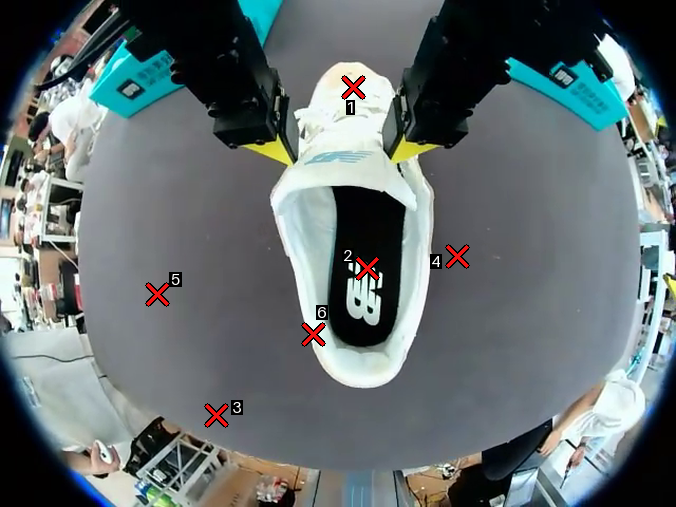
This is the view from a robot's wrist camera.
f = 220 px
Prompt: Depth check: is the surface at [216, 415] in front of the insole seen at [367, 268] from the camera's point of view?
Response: No

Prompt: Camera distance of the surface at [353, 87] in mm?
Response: 148

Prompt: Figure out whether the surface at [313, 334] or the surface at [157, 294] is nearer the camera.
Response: surface at [313, 334]

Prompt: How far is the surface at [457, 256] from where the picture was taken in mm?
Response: 216

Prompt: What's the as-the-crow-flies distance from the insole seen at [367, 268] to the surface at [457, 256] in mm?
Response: 110

